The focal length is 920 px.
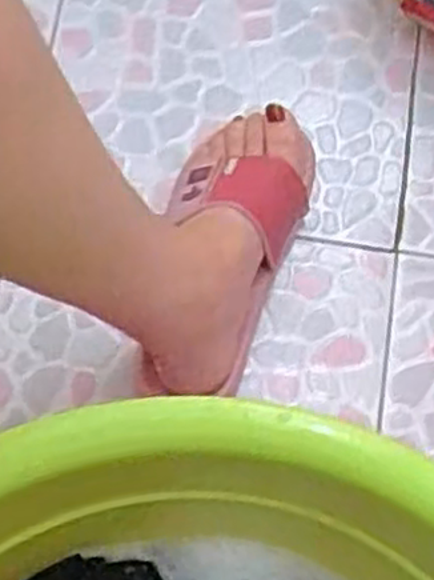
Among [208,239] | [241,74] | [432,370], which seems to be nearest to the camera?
[208,239]

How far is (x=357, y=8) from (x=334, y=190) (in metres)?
0.164

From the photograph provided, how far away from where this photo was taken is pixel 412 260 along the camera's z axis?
710mm

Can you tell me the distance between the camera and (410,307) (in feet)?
2.291

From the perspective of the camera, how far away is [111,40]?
773 mm

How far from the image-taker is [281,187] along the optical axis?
67.9cm

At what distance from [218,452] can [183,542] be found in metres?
0.128

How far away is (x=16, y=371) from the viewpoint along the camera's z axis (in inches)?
26.60

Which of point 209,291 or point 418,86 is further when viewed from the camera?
point 418,86

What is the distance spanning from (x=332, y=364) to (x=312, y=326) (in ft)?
0.108

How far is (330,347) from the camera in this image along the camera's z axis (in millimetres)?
691

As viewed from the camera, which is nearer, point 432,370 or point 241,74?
point 432,370

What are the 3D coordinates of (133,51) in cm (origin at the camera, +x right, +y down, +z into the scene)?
(-6.6, -19.0, 76.8)

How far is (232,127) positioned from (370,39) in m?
0.149

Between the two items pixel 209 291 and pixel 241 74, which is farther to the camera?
pixel 241 74

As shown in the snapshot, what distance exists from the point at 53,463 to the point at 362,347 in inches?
11.48

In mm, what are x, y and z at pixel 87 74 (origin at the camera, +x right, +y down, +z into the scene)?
(-103, -171, 765)

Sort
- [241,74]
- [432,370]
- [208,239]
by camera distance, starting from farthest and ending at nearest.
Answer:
1. [241,74]
2. [432,370]
3. [208,239]

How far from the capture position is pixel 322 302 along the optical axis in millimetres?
700

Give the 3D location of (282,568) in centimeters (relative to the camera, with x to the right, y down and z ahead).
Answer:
(4.3, 18.0, 58.3)

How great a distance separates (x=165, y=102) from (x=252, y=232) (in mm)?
169

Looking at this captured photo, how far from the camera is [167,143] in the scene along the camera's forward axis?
0.741 m

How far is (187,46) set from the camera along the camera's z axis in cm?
77.4
